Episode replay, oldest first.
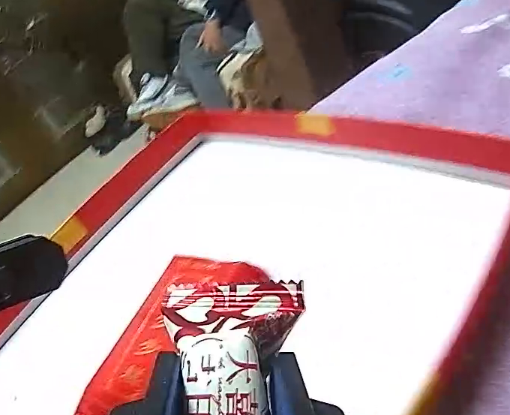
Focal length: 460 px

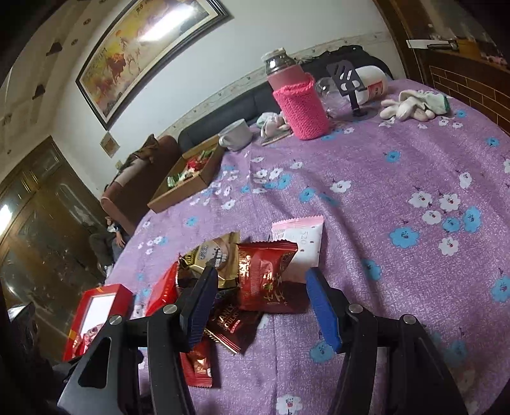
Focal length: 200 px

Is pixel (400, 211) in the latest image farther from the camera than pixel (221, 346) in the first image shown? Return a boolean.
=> True
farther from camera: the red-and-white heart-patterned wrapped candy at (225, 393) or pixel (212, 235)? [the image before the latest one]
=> Pixel (212, 235)
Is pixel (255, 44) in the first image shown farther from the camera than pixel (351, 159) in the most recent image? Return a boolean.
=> True
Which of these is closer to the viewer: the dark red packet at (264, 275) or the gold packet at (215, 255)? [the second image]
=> The dark red packet
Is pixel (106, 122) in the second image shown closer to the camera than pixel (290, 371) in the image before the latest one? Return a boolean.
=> False
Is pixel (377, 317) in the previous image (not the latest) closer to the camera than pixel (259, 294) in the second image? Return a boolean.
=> False
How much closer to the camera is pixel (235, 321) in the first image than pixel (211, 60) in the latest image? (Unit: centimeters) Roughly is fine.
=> 108 centimeters
